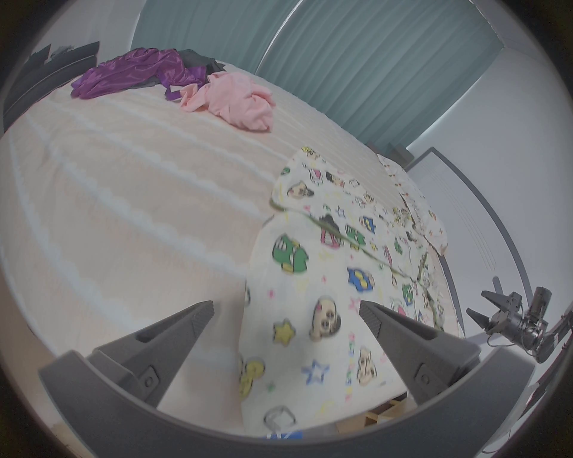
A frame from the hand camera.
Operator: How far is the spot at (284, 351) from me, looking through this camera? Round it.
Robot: about 11 centimetres
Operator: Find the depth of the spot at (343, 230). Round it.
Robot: about 25 centimetres
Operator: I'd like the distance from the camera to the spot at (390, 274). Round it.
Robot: about 26 centimetres
